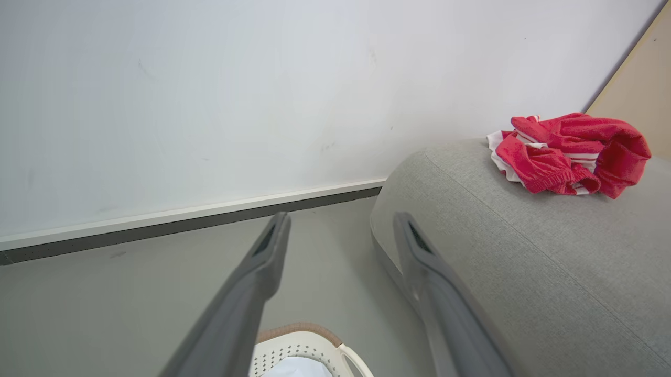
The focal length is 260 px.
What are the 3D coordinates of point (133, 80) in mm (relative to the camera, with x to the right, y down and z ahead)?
(-325, -192, 398)

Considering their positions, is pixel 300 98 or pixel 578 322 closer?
pixel 578 322

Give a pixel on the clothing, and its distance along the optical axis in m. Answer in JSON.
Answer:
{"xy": [571, 154], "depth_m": 0.380}

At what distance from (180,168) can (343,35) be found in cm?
42.9

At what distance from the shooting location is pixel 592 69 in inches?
40.50

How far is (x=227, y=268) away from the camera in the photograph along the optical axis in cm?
57.4

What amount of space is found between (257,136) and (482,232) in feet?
1.544

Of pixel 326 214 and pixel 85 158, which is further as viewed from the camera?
pixel 326 214

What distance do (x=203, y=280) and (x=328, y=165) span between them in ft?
1.358

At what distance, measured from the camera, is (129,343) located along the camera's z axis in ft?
1.397

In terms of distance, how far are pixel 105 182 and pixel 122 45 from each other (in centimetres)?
25.7

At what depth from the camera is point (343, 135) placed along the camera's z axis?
2.190ft

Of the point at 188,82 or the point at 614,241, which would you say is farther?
the point at 188,82

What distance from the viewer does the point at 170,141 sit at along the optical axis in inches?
18.98

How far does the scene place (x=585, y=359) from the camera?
27.9cm

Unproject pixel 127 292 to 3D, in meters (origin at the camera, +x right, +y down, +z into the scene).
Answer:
(-0.410, 0.184, 0.488)

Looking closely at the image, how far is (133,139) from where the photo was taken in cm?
45.0

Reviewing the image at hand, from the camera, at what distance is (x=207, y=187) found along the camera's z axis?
58.1 cm
